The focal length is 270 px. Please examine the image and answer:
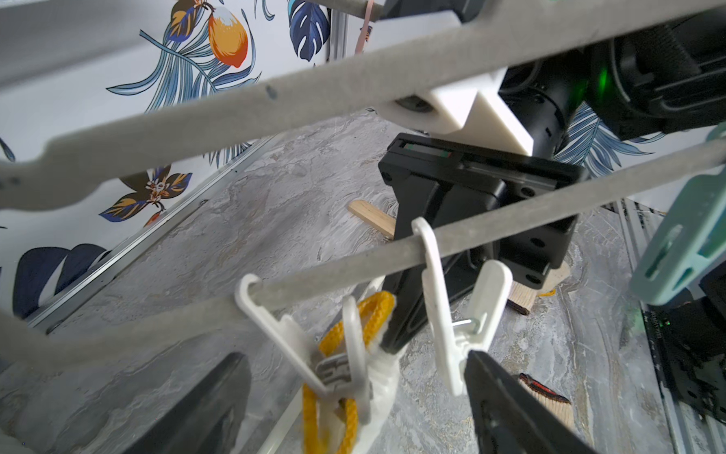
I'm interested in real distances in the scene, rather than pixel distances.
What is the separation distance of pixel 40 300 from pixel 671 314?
2.883ft

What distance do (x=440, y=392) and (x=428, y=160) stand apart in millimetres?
292

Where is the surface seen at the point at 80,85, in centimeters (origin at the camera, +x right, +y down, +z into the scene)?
(-30.4, -14.2, 28.2)

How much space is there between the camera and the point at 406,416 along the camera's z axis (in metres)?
0.32

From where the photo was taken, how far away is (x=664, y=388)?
1.260 ft

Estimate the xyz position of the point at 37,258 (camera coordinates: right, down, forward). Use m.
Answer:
(-0.380, 0.034, 0.315)

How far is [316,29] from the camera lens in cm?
61.3

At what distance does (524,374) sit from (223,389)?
391 mm

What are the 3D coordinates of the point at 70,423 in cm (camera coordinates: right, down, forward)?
(-28.5, 17.9, 27.2)

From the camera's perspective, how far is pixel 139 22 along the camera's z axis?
0.31m

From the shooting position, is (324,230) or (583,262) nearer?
(324,230)

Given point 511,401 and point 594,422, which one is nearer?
point 511,401

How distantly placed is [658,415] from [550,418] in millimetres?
481

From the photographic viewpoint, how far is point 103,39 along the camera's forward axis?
28.3cm

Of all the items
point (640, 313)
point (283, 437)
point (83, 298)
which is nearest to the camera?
point (283, 437)

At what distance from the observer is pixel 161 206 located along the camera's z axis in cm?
43.4

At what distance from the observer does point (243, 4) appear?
16.42 inches

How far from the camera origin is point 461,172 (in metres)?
0.15

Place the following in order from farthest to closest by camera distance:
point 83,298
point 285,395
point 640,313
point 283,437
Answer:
point 640,313 > point 83,298 > point 285,395 > point 283,437

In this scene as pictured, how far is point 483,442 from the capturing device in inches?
3.51

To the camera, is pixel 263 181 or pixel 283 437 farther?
pixel 263 181

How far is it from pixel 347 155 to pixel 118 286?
0.42m

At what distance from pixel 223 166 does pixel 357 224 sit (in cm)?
27.7
